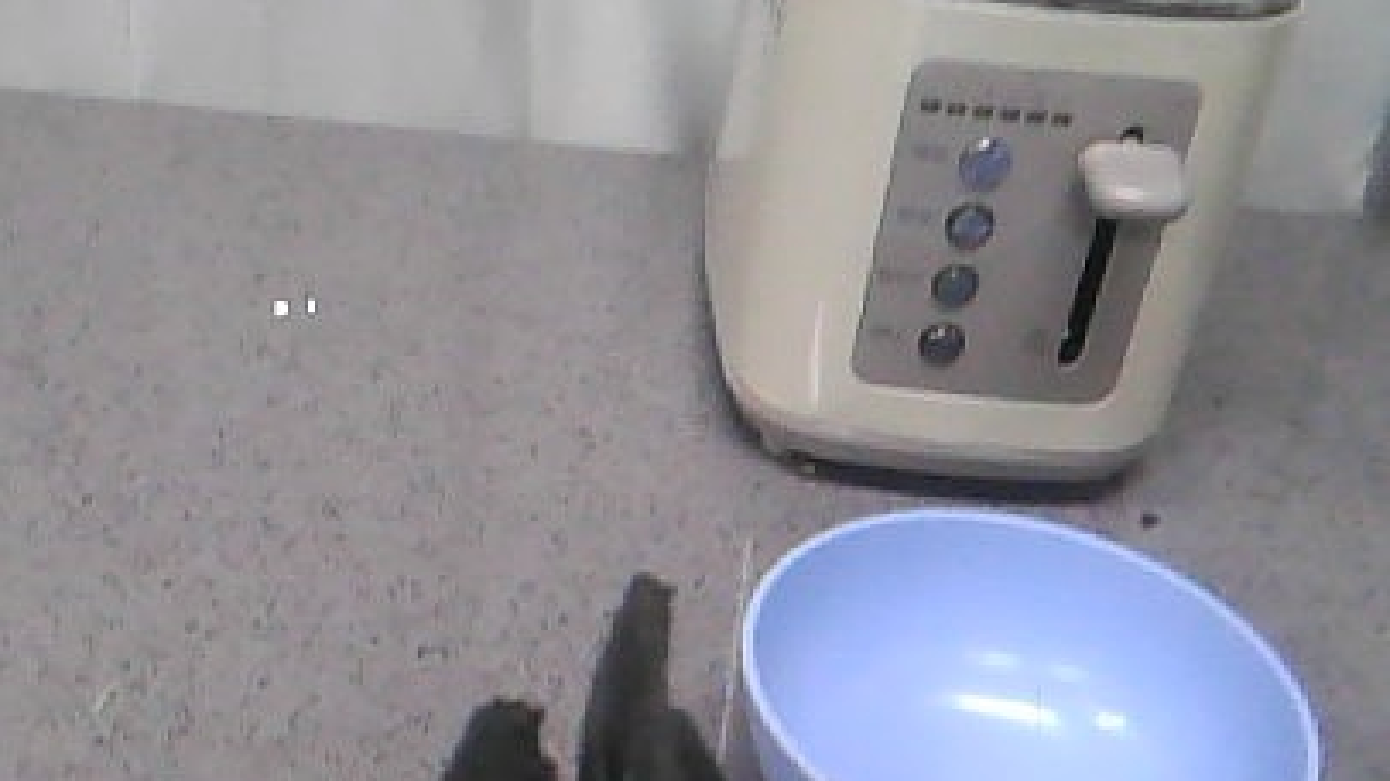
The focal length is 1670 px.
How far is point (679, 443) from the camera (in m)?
0.57
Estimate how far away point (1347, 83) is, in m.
0.74
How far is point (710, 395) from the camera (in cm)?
60.0
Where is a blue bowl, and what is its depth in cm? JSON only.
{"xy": [1032, 731], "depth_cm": 44.6}
